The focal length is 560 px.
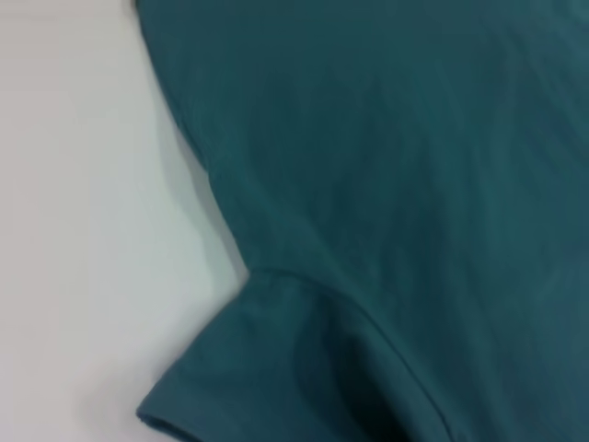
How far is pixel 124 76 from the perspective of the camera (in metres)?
0.294

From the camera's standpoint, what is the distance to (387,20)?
1.251 ft

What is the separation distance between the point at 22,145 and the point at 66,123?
0.076ft

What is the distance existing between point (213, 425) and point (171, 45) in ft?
0.671

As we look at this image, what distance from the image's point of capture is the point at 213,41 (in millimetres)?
324

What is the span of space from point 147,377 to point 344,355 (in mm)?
85

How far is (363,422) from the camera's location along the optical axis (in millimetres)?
239

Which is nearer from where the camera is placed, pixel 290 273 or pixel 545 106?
pixel 290 273

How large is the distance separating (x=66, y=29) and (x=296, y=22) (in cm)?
13.5

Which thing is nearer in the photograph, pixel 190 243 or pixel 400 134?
pixel 190 243

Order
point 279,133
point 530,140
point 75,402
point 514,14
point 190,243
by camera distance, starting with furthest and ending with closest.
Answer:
point 514,14, point 530,140, point 279,133, point 190,243, point 75,402

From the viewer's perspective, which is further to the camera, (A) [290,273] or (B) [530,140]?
(B) [530,140]

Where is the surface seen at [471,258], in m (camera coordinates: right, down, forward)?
(0.096, 0.018, 0.296)

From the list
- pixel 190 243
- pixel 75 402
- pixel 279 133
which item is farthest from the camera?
pixel 279 133

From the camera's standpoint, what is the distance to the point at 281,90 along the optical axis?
32.0 centimetres

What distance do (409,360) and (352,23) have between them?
0.225m

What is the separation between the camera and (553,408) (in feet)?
0.859

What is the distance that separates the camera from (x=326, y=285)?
0.857 ft

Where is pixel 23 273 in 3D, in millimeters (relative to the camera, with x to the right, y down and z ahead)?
(-106, 20, 228)

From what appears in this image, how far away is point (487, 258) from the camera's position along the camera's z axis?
0.980 ft

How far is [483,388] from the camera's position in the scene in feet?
0.843

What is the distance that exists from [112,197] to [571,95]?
0.322 metres

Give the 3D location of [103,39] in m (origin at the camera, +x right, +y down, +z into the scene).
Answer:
(-0.099, -0.099, 0.303)
